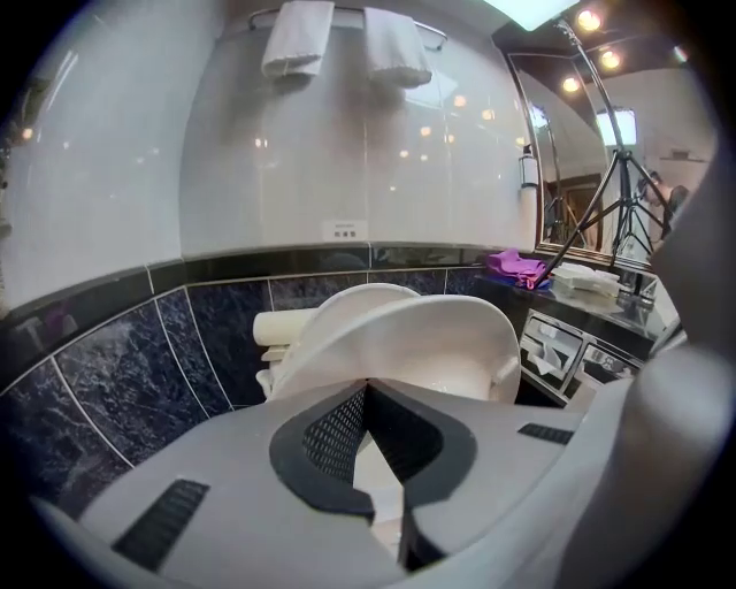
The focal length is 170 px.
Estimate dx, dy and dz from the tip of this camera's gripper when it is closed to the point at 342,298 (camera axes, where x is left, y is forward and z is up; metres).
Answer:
(0.036, 0.111, 0.045)

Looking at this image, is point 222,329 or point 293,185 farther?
point 222,329

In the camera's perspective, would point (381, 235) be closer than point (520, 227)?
Yes

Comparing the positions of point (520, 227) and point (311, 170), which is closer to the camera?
point (311, 170)

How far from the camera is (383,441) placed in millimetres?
82

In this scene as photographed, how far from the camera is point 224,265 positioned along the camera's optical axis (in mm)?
332

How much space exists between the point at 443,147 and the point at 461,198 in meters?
0.15

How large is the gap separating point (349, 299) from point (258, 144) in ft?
1.32

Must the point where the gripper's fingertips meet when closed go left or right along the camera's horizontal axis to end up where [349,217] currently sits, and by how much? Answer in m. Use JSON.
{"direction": "left", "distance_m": 0.042}

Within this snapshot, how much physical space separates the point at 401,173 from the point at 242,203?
371 millimetres

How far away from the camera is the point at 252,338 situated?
15.48 inches

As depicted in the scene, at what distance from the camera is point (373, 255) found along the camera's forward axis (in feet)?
1.32

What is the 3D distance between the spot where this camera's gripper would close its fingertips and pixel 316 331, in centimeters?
12.3

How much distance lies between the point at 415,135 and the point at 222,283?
1.957ft

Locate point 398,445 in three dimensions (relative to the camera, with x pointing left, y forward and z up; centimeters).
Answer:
(-1.7, 7.1, -7.9)

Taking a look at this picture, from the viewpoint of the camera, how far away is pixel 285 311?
36.4cm

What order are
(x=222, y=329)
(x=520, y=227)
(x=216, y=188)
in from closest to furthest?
(x=216, y=188) < (x=222, y=329) < (x=520, y=227)

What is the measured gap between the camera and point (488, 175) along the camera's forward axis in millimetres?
410

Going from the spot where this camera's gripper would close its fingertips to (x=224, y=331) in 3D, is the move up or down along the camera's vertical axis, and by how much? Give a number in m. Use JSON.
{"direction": "down", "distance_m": 0.050}

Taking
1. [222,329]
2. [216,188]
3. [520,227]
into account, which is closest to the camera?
[216,188]

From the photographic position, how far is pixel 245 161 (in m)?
0.28

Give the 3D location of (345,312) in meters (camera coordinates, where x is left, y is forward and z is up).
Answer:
(0.024, 0.225, -0.027)

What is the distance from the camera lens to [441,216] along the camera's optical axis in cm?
41.6

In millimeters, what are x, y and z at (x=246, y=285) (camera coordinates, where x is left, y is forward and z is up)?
(271, 358, 14)

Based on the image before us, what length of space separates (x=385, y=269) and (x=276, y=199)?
29.6 centimetres

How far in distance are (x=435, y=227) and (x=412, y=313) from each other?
1.296 ft

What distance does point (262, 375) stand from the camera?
31.1 centimetres
